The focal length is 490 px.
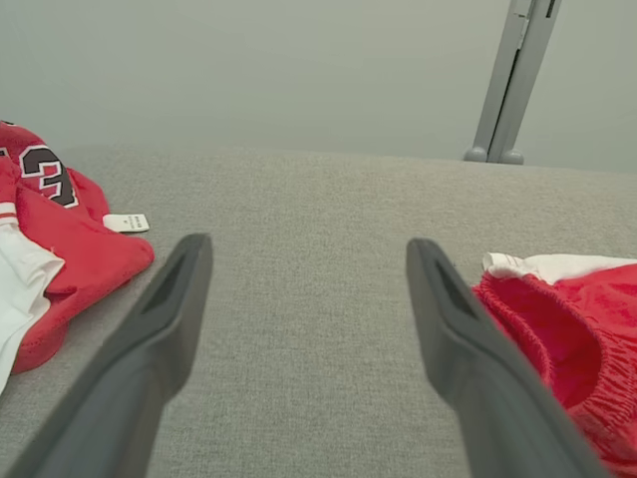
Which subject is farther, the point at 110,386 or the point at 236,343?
the point at 236,343

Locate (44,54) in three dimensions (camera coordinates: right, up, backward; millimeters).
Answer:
(-459, 309, -772)

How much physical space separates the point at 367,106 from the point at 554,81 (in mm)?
311

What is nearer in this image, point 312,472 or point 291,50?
point 312,472

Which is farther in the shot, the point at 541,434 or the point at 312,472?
the point at 312,472

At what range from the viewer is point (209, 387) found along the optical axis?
10.20 inches

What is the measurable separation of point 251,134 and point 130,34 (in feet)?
0.841

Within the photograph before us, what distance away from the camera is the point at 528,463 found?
0.208ft

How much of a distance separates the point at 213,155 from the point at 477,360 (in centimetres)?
45.4

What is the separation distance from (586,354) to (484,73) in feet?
2.260

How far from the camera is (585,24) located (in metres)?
0.766

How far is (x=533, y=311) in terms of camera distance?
0.863 ft

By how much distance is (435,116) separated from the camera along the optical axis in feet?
2.798

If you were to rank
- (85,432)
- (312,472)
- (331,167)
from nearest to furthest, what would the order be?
1. (85,432)
2. (312,472)
3. (331,167)

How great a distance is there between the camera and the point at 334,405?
25.7 cm

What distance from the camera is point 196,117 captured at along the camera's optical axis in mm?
844

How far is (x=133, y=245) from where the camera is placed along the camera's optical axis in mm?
320

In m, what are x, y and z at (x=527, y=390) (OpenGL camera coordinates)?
(0.030, -0.022, -0.072)

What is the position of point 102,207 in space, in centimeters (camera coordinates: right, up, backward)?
(-17.6, 2.6, -38.4)

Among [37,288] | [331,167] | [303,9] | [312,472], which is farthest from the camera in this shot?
[303,9]

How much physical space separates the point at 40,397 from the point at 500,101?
81.6 centimetres

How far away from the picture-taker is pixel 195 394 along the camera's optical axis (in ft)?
0.837
